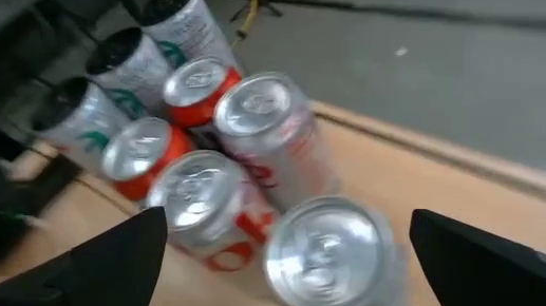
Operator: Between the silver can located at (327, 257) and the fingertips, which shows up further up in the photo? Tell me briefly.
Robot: The fingertips are further up in the photo.
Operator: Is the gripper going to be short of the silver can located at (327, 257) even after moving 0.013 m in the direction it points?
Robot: Yes
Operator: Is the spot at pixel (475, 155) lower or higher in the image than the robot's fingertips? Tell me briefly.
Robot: The spot at pixel (475, 155) is higher in the image.
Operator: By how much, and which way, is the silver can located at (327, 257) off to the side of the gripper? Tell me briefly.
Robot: Just about 0.017 m to the right.
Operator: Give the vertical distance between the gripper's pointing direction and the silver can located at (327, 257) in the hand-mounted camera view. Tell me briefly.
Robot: 0.036 m down in the tool frame.
